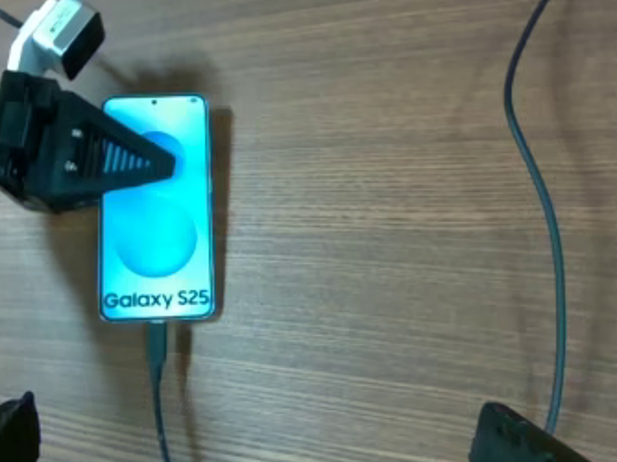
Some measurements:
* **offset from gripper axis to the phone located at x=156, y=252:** Left: 6.2 cm, then down: 10.4 cm
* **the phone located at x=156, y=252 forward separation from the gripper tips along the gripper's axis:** 25.1 cm
